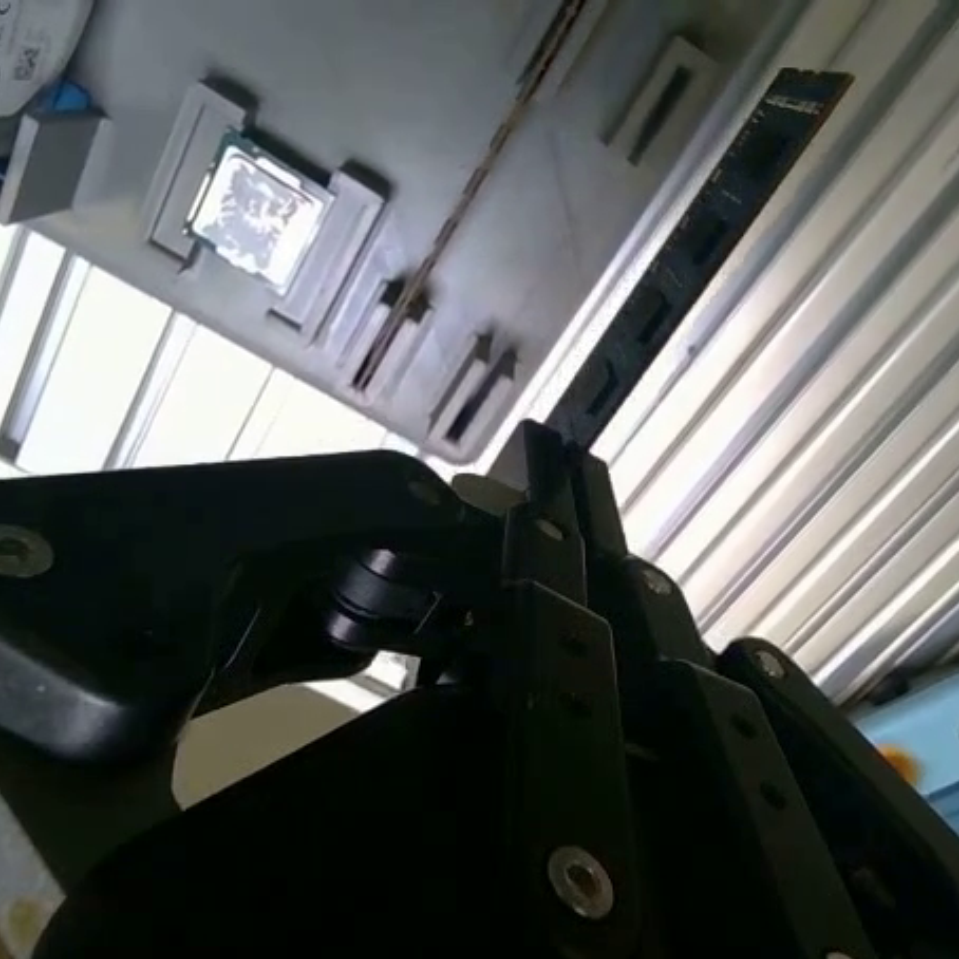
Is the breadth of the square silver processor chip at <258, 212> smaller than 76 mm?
yes
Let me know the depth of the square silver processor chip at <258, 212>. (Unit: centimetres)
Depth: 26.0 cm.
